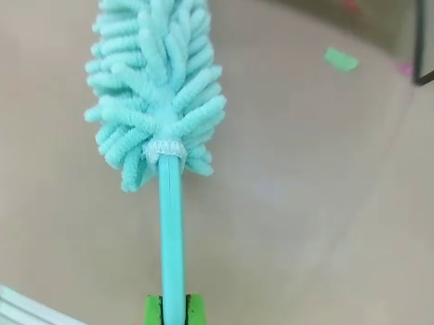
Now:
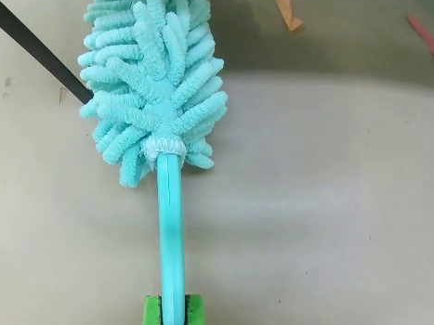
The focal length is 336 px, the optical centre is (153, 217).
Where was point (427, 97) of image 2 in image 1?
[324, 28]
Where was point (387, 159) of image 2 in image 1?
[271, 49]
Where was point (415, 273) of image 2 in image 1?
[271, 127]
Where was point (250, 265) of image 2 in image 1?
hidden
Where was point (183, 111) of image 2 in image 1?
moved
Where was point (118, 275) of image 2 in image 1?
[77, 66]
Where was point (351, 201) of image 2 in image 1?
[234, 64]
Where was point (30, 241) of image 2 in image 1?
[33, 40]
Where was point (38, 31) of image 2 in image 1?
out of view
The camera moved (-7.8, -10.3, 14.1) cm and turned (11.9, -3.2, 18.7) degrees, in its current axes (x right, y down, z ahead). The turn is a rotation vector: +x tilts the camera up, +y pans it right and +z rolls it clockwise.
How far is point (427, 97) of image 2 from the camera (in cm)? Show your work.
Match in image 1: (324, 28)
Lens distortion: too large to triangulate
Estimated depth ≈ 19.0 cm
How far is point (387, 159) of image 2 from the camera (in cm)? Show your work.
Match in image 1: (271, 49)
Lens distortion: too large to triangulate
Estimated depth ≈ 19.8 cm
